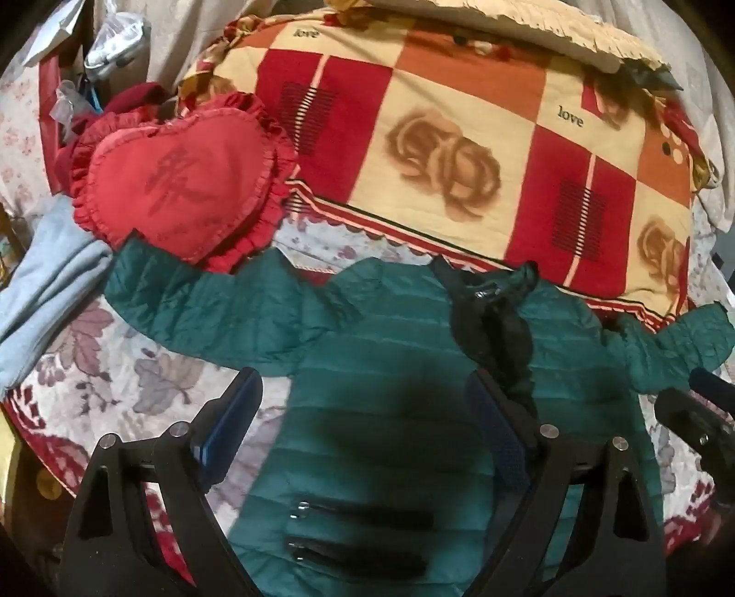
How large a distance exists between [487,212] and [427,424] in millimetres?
345

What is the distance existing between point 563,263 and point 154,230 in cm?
69.4

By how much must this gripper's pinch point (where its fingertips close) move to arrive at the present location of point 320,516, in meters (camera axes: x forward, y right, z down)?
(0.048, -0.035, 0.139)

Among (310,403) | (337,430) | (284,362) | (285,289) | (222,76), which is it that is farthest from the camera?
(222,76)

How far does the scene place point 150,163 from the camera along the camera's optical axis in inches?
13.32

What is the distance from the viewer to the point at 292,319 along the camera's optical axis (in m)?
0.32

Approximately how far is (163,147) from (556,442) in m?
0.59

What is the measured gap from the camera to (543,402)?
0.815ft

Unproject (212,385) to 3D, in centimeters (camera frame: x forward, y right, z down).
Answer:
(30.6, -19.0, 10.6)

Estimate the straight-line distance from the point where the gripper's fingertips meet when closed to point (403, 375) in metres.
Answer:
0.16

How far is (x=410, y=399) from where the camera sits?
10.22 inches

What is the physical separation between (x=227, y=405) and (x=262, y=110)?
0.55 m

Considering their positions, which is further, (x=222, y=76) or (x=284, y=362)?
(x=222, y=76)

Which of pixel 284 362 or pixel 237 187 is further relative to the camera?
pixel 237 187

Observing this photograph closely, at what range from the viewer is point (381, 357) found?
0.30 meters

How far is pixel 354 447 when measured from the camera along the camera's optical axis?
0.22 metres

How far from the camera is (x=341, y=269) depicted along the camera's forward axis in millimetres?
482

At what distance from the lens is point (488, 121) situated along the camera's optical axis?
37.2cm

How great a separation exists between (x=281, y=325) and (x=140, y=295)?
0.25 metres

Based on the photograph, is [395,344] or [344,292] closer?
[395,344]

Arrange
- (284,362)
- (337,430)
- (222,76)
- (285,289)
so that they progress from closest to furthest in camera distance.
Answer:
(337,430) → (284,362) → (285,289) → (222,76)

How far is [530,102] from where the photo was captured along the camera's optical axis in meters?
0.34

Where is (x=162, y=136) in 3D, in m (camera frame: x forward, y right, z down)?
(0.347, -0.361, -0.295)

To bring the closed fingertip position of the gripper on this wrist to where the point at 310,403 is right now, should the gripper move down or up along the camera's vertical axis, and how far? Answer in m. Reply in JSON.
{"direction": "down", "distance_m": 0.064}

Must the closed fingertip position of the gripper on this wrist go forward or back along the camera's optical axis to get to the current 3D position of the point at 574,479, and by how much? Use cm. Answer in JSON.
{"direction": "back", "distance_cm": 7.8}

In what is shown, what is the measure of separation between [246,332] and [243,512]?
0.20 m

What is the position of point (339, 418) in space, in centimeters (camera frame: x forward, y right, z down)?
(24.6, -2.3, 10.9)
